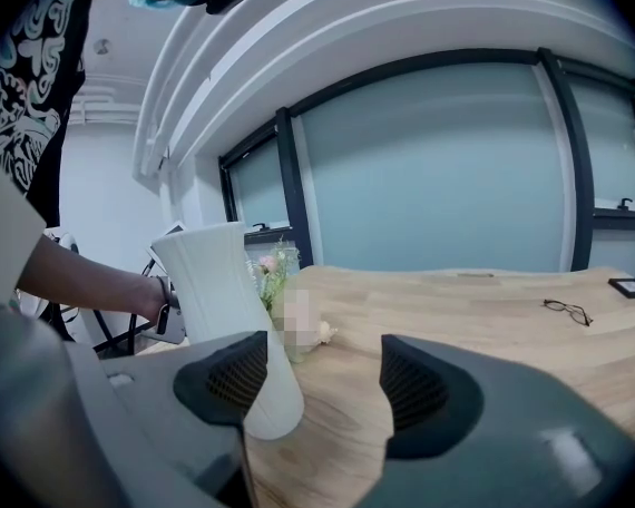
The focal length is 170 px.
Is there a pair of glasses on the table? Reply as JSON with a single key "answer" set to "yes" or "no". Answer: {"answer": "yes"}
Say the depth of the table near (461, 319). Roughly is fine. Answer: 0.28 meters
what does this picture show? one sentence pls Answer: A wide-angle gripper view of a wooden table with a white vase, flowers and a pair of glasses, with a person's arm at the left.
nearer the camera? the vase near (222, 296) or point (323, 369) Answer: the vase near (222, 296)
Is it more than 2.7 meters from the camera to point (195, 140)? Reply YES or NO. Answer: NO
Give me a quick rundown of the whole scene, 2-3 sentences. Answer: A gripper with dark ribbed pads reaches over a light wood table, with a white vase and some flowers on the left side of the view. A pair of glasses lies on the table to the right, and a person's arm with something dark on the wrist comes in from the left. Behind the table are frosted panes in dark frames, with white walls and pipes around them.
